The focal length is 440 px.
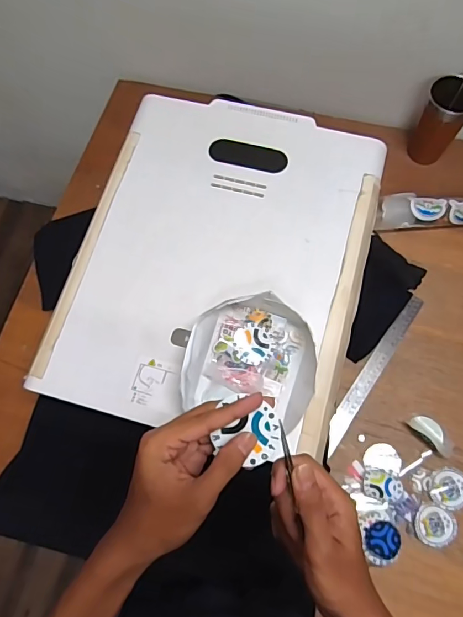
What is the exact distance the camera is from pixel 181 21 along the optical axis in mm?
1031

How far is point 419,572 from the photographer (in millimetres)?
634

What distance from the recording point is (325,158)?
669 millimetres

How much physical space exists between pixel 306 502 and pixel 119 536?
146 mm

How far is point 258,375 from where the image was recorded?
0.563 metres

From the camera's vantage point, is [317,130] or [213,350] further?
[317,130]

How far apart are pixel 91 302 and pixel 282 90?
704mm

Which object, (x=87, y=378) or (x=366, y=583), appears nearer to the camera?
(x=366, y=583)

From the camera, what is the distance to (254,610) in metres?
0.468

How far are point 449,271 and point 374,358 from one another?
21.5cm

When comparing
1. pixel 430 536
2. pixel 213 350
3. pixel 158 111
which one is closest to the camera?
pixel 213 350

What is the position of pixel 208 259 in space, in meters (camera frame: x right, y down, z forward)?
(-0.033, -0.070, 0.630)

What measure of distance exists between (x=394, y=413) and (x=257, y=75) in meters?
0.805

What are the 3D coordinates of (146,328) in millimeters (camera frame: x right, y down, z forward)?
(-116, 28, 600)

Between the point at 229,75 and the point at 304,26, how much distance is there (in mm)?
204

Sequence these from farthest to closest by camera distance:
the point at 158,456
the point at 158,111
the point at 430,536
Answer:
the point at 158,111 → the point at 430,536 → the point at 158,456

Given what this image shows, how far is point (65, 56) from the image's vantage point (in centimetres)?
169.9

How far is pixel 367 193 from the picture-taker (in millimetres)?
648

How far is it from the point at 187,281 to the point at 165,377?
0.456 ft

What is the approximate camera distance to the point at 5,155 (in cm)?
181.7

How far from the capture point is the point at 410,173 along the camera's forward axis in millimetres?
875

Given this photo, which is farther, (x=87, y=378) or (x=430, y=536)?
(x=430, y=536)

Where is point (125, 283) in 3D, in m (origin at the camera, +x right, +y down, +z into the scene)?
(-0.151, -0.035, 0.622)
